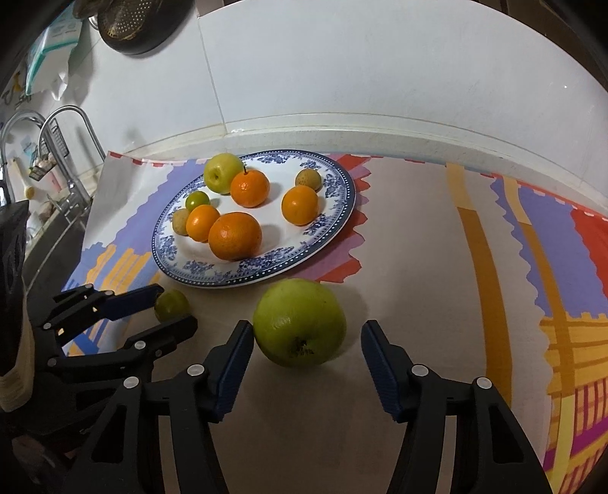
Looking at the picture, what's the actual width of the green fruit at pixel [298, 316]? Roughly 4.7 cm
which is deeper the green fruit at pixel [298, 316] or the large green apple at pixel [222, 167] The large green apple
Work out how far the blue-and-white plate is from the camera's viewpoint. Roughly 18.5 cm
